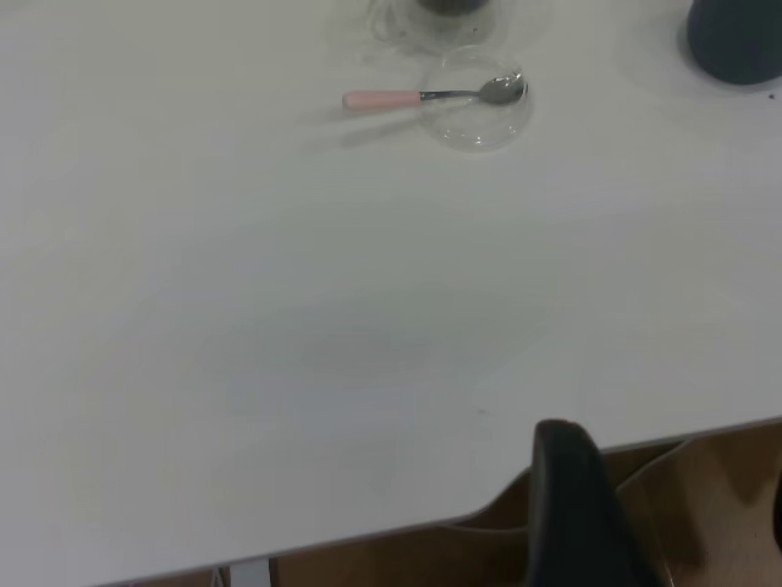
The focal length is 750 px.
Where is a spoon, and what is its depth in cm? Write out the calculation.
Pixel: (504, 91)
Edges: (344, 107), (526, 86)
Apparent size = sqrt((526 - 344)^2 + (107 - 86)^2) = 183 px
True size: about 14.1 cm
Depth = focal length * true size / apparent size = 750 * 14.1 / 183 = 57.8 cm
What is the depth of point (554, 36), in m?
0.601
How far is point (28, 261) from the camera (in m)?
0.523
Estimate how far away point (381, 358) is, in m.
0.490
